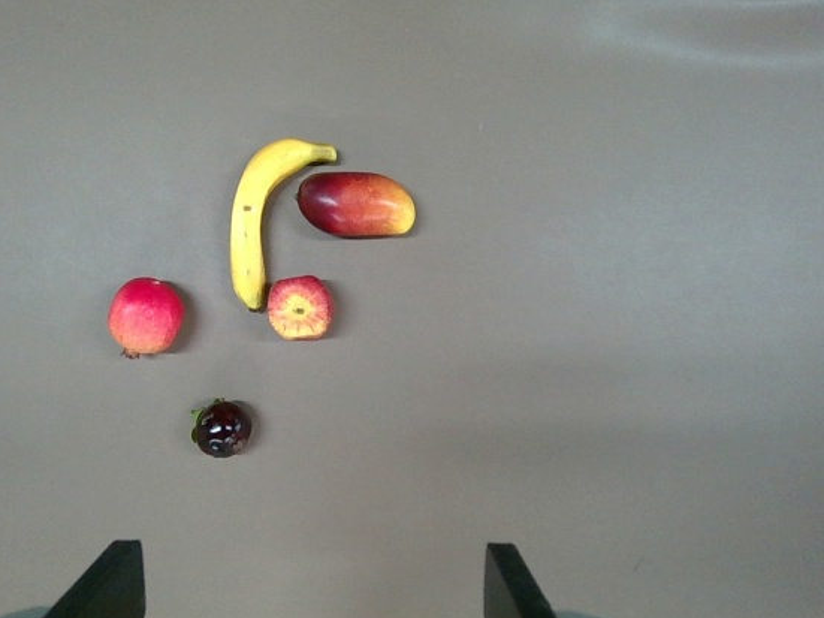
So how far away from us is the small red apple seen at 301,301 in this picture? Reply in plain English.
The small red apple seen at 301,301 sits about 57.7 centimeters away.
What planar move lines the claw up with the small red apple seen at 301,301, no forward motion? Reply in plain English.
3.9 centimeters to the left and 7.7 centimeters up.
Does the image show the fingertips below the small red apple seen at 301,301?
Yes.
